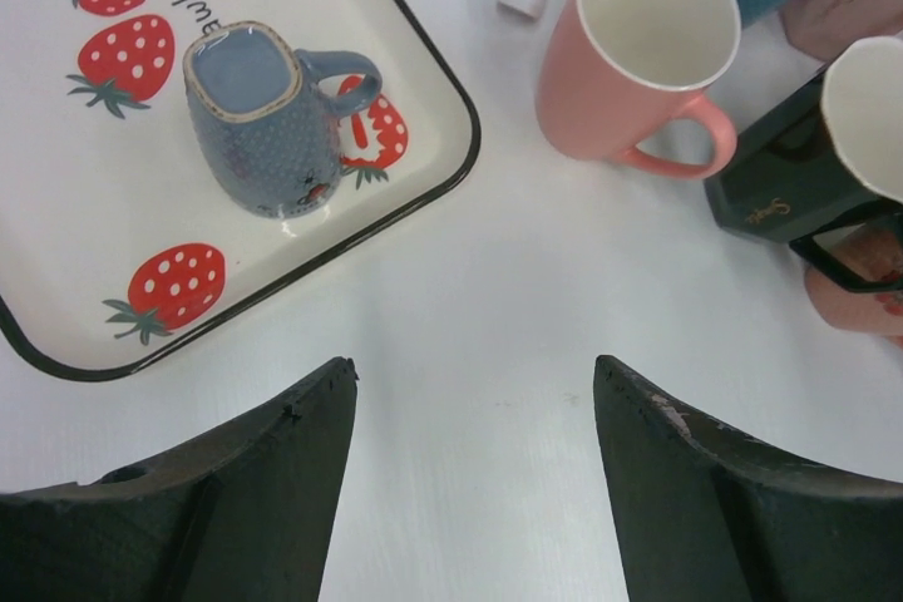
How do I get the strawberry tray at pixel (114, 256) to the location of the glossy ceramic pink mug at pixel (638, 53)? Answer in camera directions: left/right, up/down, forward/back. Right: 27.9cm, up: 11.5cm, forward: 2.1cm.
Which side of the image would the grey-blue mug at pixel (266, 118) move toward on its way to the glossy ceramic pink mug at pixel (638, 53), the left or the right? Right.
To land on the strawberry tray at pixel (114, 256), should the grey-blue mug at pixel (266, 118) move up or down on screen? Down.
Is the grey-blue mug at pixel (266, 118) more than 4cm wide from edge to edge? Yep.
